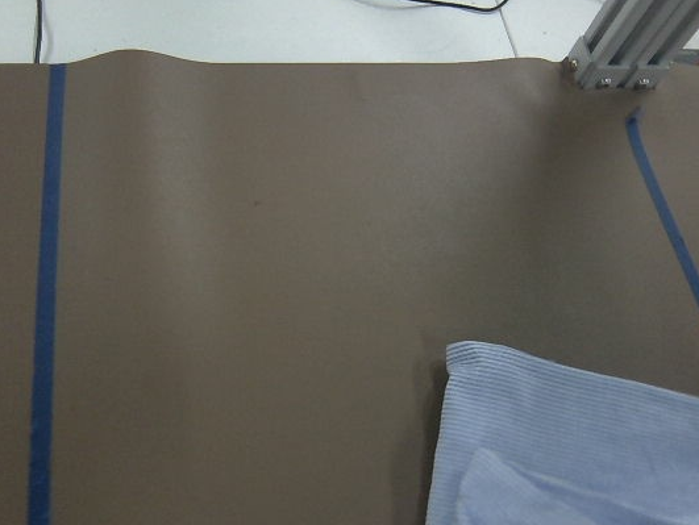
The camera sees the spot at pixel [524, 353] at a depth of 0.35 metres.
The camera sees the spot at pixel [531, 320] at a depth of 0.37 metres.
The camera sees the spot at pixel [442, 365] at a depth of 0.35 metres.
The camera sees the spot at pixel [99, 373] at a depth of 0.31 metres.
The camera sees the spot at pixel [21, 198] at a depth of 0.35 metres.
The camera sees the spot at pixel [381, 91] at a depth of 0.44 metres.
